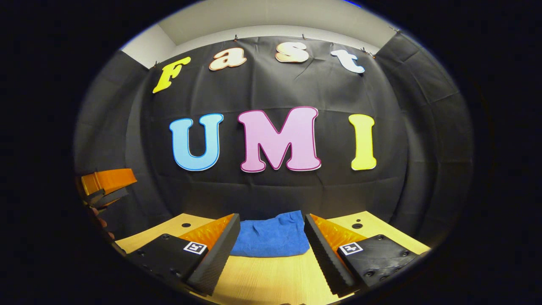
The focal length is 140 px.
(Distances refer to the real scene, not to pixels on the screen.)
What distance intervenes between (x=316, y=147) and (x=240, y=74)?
1.891ft

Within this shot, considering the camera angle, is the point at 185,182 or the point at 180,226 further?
the point at 185,182

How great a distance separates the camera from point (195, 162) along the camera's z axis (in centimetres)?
59.1

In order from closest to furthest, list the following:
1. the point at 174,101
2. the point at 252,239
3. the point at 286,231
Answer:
1. the point at 252,239
2. the point at 286,231
3. the point at 174,101

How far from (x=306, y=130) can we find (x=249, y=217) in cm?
54.7

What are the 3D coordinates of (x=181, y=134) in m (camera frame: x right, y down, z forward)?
(-0.470, -0.127, 0.583)

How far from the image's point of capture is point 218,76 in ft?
1.944

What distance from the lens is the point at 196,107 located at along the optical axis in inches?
23.04

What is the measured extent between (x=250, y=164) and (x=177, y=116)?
517mm

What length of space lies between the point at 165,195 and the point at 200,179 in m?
0.343

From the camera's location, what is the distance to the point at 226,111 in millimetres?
583

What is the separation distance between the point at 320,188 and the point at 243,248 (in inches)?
17.30

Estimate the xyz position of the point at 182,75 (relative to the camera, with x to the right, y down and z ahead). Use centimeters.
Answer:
(-58.4, -60.0, 58.5)

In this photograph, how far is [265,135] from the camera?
0.565 m

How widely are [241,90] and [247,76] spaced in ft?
0.358

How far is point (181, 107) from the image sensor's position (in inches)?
22.98

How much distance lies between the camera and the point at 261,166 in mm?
579

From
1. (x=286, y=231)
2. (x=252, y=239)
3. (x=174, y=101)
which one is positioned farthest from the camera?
(x=174, y=101)

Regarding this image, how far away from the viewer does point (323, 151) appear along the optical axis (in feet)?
1.845

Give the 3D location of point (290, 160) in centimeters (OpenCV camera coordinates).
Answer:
(8.0, 2.3, 56.7)

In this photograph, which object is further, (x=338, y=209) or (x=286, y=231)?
(x=338, y=209)

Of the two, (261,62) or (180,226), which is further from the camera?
(261,62)

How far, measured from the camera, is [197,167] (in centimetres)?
59.3
